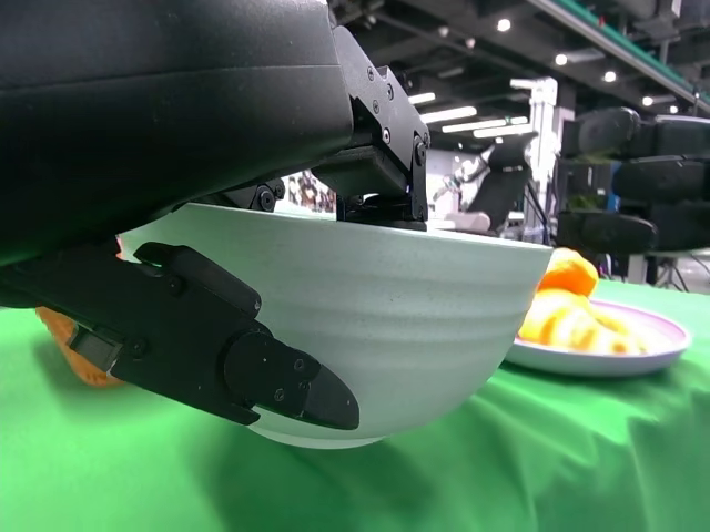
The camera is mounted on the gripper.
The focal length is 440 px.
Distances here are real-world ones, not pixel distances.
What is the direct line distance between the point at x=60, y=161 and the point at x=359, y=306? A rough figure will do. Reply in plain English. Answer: Estimated: 68 mm.
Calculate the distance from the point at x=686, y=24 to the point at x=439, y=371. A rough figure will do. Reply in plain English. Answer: roughly 6911 mm
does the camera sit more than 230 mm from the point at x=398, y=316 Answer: no
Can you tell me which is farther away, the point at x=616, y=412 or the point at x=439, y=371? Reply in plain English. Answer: I think the point at x=616, y=412.
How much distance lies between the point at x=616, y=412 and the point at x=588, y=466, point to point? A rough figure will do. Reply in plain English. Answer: Just about 63 mm.
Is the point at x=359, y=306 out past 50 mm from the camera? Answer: yes
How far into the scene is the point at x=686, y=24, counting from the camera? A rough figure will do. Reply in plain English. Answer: The camera is 5100 mm from the point at x=686, y=24.
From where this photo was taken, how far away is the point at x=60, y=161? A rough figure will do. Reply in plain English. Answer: 46 mm from the camera.
